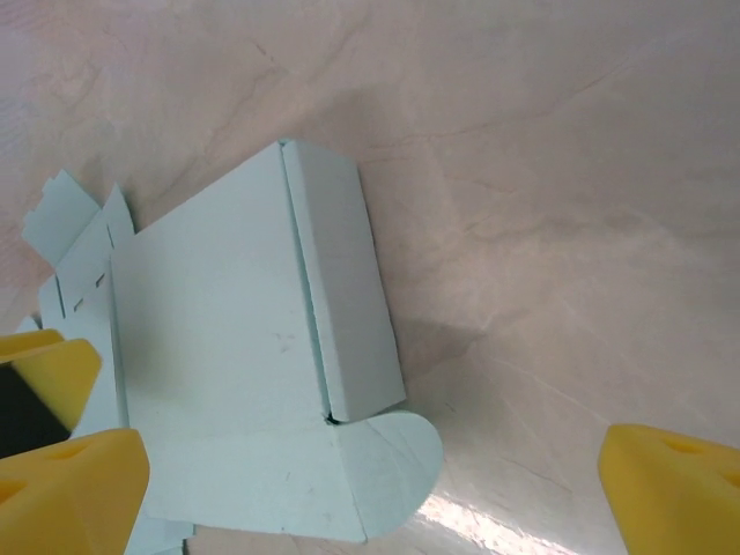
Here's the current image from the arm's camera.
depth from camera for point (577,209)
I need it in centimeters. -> 14.5
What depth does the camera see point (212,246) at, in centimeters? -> 18.5
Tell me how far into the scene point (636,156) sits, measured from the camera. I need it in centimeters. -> 13.5
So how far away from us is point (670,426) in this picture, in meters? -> 0.129
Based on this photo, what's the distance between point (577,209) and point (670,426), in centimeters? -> 6.9
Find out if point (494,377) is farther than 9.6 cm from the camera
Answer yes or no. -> Yes.
